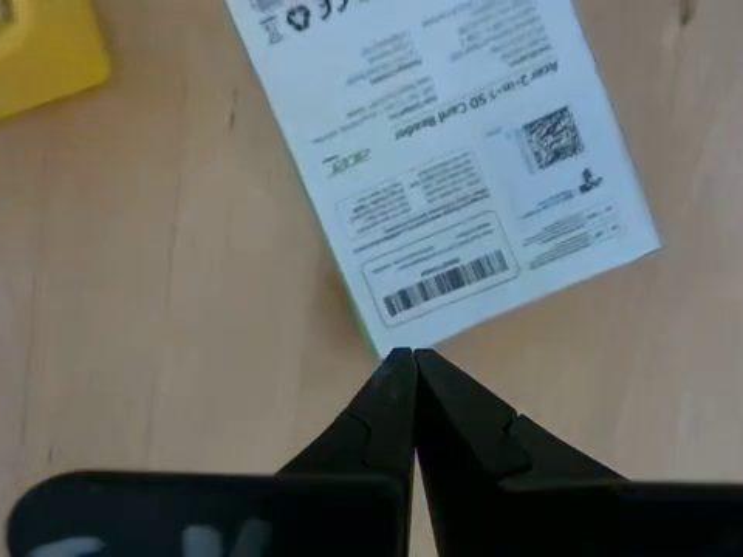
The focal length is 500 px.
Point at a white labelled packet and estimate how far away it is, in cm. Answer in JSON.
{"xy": [448, 172], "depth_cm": 14.1}
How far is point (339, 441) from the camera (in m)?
0.07
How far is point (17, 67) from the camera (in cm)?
11.8
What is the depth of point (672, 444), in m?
0.16
